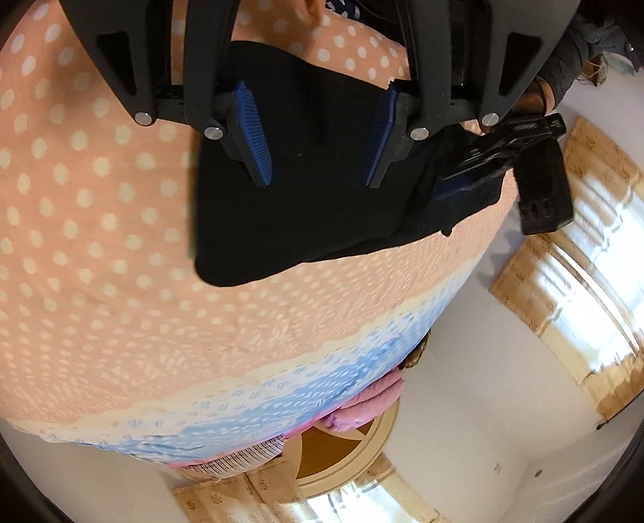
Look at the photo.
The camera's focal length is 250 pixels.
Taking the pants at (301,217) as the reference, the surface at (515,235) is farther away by 123.4 cm.
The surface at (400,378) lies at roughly 148.8 cm from the camera.
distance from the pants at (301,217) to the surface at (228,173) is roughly 5.2 cm
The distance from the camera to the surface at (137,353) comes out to 16.2 cm.
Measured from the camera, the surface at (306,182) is 14.2 cm away.
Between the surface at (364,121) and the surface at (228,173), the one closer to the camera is the surface at (228,173).
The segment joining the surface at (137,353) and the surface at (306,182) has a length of 20.7 cm.
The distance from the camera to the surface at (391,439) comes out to 147.2 cm.
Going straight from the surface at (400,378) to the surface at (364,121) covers 175.7 cm.
